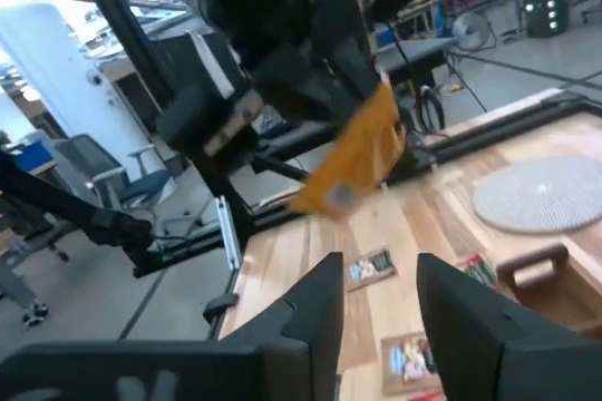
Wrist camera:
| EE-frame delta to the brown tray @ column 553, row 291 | 199 mm to the right; 156 mm down; 214 mm forward |
